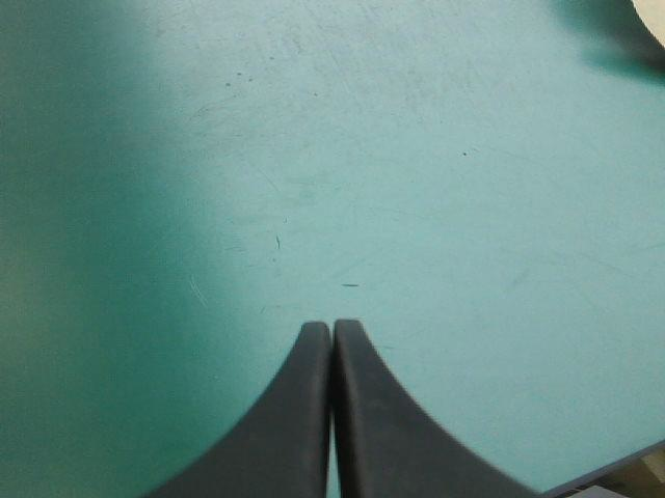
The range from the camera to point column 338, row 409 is 3.9 inches.
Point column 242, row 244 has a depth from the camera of 12.2 inches.
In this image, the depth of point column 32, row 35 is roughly 15.9 inches.
